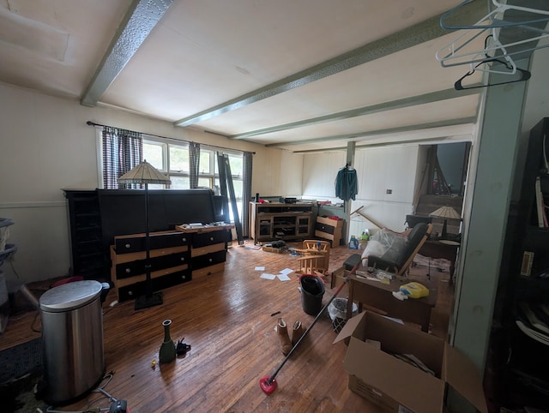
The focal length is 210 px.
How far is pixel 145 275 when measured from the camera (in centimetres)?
260

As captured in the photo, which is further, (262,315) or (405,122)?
(405,122)

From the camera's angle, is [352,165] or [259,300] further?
[352,165]

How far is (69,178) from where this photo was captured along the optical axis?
2930 mm

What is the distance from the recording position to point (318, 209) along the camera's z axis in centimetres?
562

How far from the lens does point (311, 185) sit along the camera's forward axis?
21.9 feet

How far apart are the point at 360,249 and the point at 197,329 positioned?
153 inches

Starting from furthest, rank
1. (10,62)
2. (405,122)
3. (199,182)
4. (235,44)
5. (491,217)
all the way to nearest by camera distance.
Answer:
1. (199,182)
2. (405,122)
3. (10,62)
4. (235,44)
5. (491,217)

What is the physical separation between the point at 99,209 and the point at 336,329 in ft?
10.5

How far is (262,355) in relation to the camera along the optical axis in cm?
176

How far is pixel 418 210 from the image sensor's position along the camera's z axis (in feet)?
16.6

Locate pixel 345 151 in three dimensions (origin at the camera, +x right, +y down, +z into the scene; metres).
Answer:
(1.96, -1.53, 5.88)

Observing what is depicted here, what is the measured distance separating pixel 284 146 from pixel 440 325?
4696mm

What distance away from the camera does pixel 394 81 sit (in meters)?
2.17

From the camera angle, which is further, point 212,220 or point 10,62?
point 212,220

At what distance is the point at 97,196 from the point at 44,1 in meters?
2.08

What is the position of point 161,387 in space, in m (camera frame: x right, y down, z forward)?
(-0.77, 1.25, 1.46)

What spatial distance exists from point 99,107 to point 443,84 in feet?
14.3

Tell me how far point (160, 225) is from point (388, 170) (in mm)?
5143

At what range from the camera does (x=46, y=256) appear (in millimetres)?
2824

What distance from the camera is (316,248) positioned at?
3387 millimetres

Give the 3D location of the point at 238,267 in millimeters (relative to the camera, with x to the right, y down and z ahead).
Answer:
(-606, 1019, 3525)

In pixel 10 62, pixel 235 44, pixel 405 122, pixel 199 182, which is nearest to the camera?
pixel 235 44
